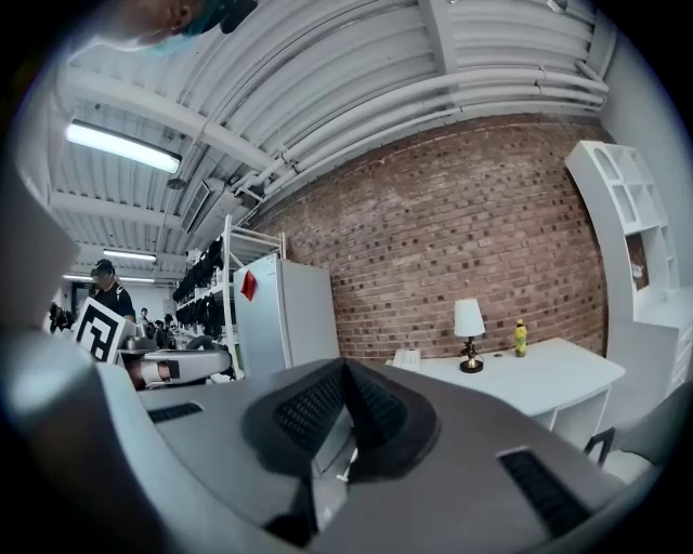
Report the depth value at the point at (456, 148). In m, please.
0.982 m
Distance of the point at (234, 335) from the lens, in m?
1.008 m
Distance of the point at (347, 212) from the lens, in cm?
137.7 cm
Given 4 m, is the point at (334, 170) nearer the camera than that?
yes
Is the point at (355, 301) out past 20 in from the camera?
yes
